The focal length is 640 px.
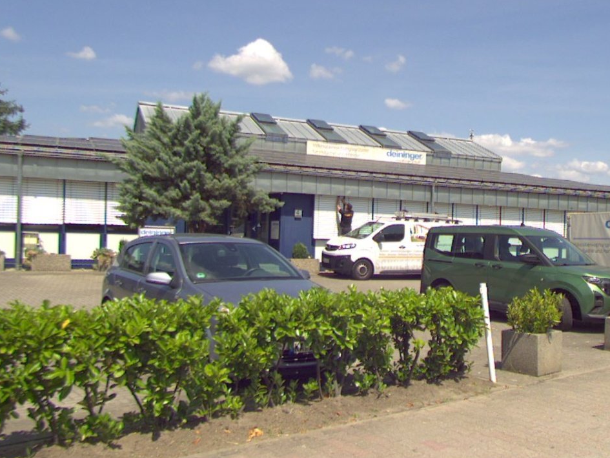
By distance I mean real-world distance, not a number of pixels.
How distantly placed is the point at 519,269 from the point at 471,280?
3.63ft

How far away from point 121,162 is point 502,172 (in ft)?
61.6

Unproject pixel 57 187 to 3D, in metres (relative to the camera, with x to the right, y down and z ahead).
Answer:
(-7.12, -1.15, 19.40)

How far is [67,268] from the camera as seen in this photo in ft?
62.1

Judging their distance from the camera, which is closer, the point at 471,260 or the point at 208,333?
the point at 208,333

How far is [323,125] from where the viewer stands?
32.2 m

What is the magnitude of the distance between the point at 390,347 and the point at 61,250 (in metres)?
13.8

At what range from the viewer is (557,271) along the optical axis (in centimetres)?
1047

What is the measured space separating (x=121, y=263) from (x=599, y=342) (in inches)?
263

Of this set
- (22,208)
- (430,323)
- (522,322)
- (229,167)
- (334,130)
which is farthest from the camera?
(334,130)

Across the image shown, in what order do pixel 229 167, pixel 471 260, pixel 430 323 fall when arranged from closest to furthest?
pixel 430 323
pixel 471 260
pixel 229 167

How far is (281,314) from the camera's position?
16.6 feet

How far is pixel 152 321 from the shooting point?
14.6 ft

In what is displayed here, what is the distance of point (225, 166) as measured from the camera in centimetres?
1577

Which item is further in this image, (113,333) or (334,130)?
(334,130)

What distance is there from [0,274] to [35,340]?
48.0 ft

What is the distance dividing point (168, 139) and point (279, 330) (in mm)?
11231

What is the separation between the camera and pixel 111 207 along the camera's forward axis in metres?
16.5

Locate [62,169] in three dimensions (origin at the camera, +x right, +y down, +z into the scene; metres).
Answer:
(-6.86, -1.62, 19.15)

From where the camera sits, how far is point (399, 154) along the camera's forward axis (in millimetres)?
31950

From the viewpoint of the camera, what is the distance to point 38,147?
1915 cm

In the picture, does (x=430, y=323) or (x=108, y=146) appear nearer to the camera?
(x=430, y=323)

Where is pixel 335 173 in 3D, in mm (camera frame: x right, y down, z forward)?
(1081, -1805, 21852)
